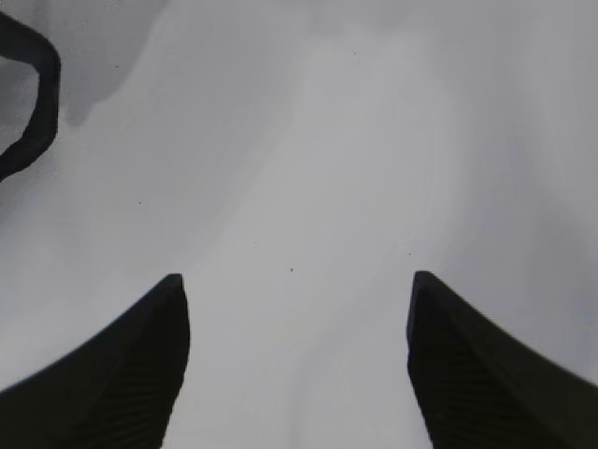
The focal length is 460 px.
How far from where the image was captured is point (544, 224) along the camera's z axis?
37.3 cm

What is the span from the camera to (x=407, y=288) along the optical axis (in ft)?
1.188

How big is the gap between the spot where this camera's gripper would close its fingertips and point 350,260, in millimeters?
244

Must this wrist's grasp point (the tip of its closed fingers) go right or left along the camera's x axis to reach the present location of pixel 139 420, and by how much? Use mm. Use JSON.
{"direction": "left", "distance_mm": 29}

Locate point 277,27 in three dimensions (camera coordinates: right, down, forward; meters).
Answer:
(-0.020, -0.145, 0.371)

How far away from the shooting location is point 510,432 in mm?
69

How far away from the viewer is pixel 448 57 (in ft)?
1.241

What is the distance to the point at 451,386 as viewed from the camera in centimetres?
9.3

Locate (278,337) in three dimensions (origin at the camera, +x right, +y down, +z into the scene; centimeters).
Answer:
(-1.7, 10.0, 35.3)

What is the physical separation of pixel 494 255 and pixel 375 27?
20.8 centimetres

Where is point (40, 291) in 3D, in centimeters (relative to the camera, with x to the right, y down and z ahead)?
(-19.4, 6.2, 34.4)

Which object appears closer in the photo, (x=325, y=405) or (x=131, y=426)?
(x=131, y=426)

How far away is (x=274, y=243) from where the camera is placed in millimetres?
358

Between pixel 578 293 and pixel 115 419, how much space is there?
38.9 centimetres

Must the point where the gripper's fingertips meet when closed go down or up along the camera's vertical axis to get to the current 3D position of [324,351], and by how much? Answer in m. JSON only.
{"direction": "down", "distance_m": 0.085}

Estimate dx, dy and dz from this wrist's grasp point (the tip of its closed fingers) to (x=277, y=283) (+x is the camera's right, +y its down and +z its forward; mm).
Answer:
(-17, 34, 235)

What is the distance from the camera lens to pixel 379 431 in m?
0.352

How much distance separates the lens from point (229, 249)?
14.00 inches

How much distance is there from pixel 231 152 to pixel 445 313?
0.286 metres

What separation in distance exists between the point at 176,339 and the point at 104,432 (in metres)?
0.036

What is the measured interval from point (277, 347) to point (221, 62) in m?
0.228

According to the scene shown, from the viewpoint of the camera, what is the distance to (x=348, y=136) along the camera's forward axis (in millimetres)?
368

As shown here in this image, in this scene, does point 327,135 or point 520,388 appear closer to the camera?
point 520,388
